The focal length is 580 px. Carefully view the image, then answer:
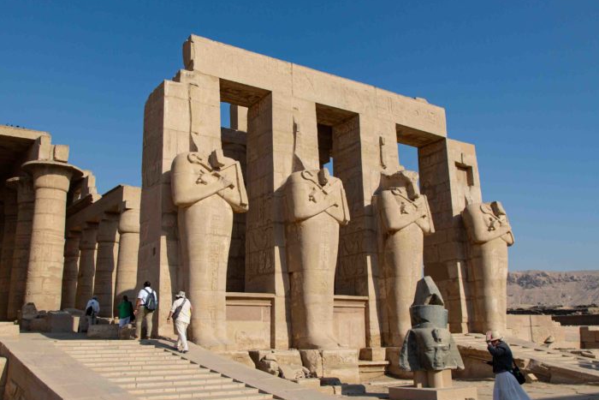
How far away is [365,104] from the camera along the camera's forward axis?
16.5 metres

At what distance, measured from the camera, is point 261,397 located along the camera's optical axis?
8.02 meters

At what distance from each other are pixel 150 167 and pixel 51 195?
7.70 metres

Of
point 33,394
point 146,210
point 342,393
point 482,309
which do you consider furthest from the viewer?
point 482,309

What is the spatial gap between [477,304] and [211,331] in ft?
27.9

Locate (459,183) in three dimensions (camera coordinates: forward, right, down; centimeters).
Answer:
(1850, 506, -51)

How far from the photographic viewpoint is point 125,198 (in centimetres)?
1836

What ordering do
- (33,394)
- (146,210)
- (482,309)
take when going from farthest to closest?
(482,309)
(146,210)
(33,394)

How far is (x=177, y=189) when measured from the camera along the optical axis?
11.8 meters

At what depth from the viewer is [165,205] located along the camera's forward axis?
12286 mm

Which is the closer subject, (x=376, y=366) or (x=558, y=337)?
(x=376, y=366)

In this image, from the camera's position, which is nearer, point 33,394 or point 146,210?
point 33,394

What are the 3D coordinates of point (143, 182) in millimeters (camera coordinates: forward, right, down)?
(13326, -3591, -413)

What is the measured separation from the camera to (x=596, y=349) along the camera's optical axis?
52.4 feet

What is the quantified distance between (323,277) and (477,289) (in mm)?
5656

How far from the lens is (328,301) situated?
1345 centimetres

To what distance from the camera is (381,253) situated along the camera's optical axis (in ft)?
49.9

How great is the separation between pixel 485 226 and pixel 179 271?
29.5 ft

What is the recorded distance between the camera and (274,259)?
44.4ft

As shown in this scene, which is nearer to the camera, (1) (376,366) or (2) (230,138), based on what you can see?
(1) (376,366)

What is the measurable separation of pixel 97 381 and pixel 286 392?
2579 mm

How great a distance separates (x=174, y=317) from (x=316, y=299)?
392cm

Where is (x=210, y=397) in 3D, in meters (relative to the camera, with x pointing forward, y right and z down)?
(7.77, -1.20, 2.66)
